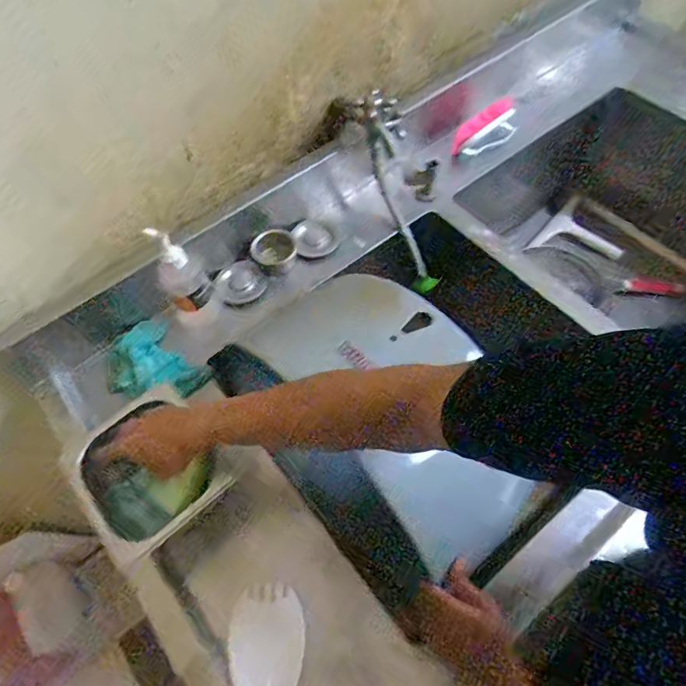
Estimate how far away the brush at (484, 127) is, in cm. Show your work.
Edge pixels: (450, 153), (515, 109)
True size across the line of sight: about 15.0 cm
Size in the image = sqrt((515 - 450)^2 + (153 - 109)^2) = 78 px
Focal length: about 500 px
Distance = focal length * true size / size in the image = 500 * 15.0 / 78 = 96.2 cm
